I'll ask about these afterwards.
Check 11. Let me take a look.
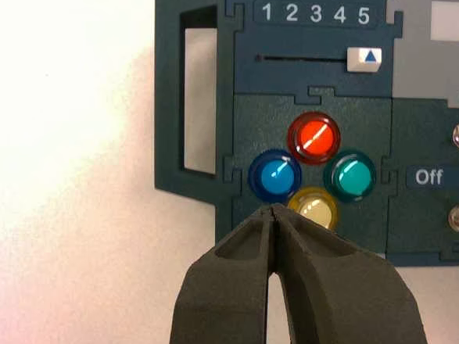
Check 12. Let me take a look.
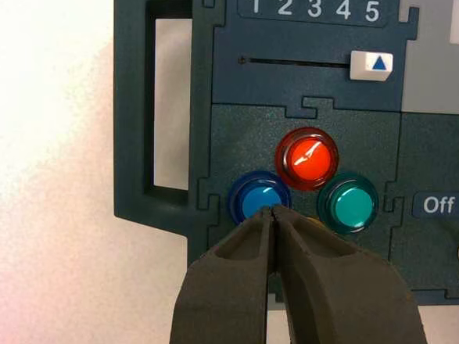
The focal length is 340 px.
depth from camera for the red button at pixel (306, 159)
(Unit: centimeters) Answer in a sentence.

In this image, the depth of the red button at pixel (306, 159) is roughly 16.6 centimetres.

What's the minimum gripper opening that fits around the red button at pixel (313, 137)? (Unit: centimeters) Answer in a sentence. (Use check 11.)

To fit around the red button at pixel (313, 137), the fingers should spread 3.2 centimetres.

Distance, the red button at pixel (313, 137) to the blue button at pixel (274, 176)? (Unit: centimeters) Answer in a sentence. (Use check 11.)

The straight-line distance between the red button at pixel (313, 137) and the blue button at pixel (274, 176) is 3.2 centimetres.

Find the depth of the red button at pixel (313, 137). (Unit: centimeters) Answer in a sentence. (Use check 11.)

The red button at pixel (313, 137) is at a depth of 20.0 centimetres.

